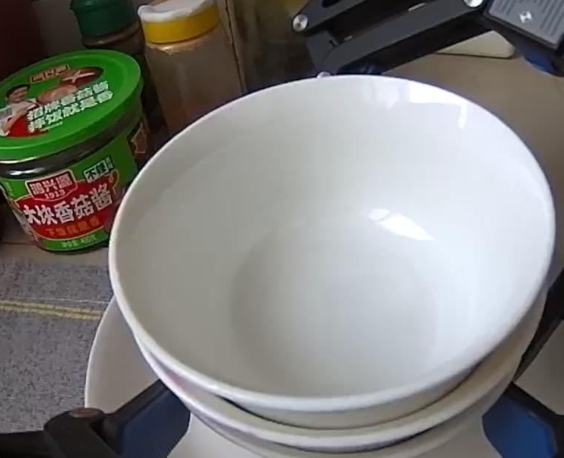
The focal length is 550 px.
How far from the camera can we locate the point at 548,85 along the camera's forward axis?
0.367 m

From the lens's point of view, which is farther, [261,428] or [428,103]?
[428,103]

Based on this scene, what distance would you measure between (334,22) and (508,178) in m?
0.094

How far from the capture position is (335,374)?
136 mm

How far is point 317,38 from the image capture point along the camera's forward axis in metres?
0.197

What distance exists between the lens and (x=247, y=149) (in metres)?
0.162

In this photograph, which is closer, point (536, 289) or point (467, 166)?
point (536, 289)

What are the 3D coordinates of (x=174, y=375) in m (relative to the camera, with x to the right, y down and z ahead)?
(-0.022, 0.028, 0.105)

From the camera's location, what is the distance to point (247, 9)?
29.1 centimetres

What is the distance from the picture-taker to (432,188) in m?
0.156

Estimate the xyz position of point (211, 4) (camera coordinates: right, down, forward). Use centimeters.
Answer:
(-4.4, -13.2, 30.5)

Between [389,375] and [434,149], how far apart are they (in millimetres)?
65

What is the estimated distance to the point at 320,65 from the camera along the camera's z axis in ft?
0.628

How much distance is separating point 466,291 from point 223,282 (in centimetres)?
6.7

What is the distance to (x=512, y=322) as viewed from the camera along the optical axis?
0.095 m

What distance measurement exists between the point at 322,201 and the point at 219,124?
1.55 inches

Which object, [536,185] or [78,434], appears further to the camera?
[536,185]
